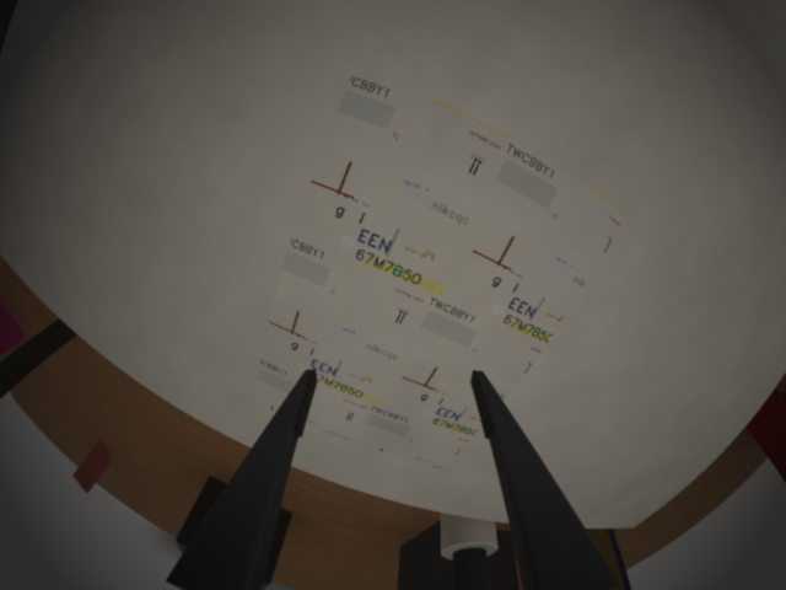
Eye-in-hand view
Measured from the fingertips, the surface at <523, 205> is 5.3 inches away.
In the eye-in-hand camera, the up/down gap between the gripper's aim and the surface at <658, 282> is 1.3 inches up.
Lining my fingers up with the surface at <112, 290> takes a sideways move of 12.0 inches left.
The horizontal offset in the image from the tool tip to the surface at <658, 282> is 8.7 inches right.
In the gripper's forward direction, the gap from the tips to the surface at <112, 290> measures 3.8 inches.
